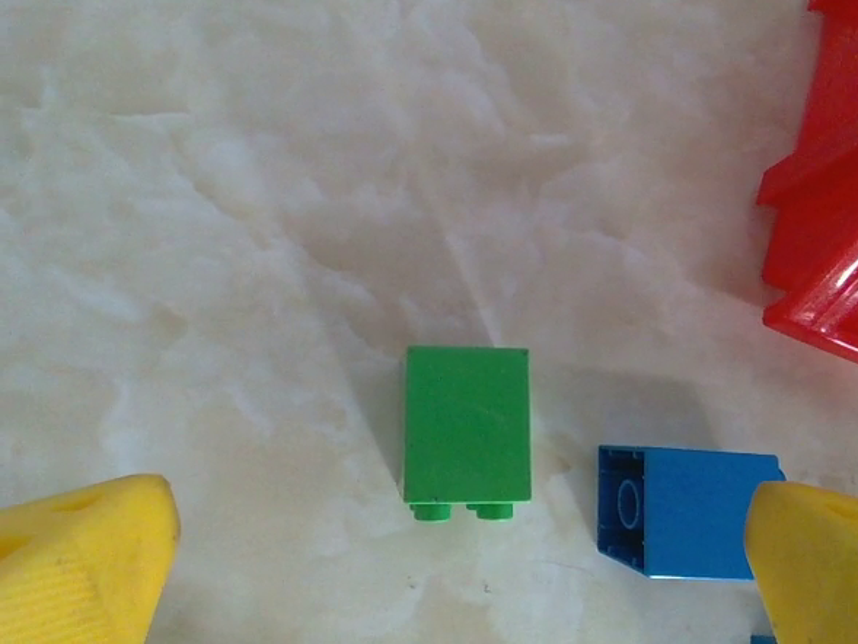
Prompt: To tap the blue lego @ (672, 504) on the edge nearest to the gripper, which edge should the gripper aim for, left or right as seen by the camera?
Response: left

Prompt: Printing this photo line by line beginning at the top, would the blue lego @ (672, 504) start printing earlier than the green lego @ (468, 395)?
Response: no

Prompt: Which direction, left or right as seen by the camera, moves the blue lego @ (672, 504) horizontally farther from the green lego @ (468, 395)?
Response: right

